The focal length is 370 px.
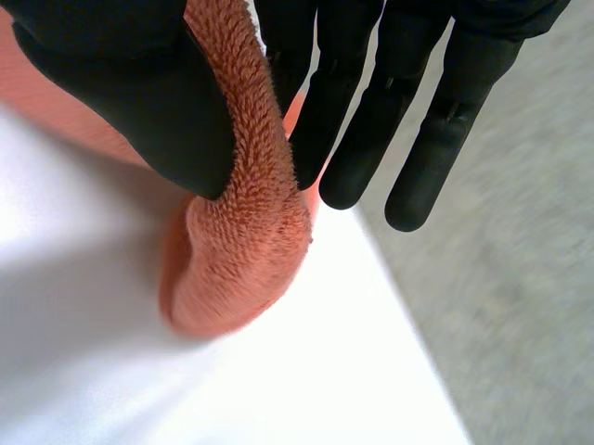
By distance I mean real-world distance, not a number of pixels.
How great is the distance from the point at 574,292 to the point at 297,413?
418 millimetres

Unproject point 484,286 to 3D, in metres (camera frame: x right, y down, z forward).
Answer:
(0.288, 0.101, 0.550)

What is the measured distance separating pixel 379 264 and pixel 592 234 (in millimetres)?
289

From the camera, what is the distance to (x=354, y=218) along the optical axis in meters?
0.616

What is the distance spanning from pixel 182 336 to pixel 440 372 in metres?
0.494

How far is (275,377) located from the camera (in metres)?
0.326

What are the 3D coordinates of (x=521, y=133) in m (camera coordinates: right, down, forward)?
(0.311, -0.118, 0.496)

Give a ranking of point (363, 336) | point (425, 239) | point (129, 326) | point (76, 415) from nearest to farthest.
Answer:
point (76, 415) → point (129, 326) → point (363, 336) → point (425, 239)

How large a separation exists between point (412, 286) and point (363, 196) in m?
0.171

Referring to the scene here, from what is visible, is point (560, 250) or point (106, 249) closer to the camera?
point (106, 249)

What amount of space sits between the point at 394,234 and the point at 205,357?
0.413 metres

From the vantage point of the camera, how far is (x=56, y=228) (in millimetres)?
238

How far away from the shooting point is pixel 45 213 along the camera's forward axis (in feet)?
0.773

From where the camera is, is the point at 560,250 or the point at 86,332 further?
the point at 560,250

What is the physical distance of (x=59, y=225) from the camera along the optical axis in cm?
24.0

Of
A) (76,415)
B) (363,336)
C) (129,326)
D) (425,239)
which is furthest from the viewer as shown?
(425,239)

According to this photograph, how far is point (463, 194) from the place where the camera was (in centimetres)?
54.6

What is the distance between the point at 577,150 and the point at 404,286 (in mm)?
309

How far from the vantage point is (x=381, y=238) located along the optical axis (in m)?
0.623

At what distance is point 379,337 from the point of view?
50.5 cm

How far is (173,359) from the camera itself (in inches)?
10.27

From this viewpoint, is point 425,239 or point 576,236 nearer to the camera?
point 576,236

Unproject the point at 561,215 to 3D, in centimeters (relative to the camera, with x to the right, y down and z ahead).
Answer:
(35.9, -0.5, 48.6)
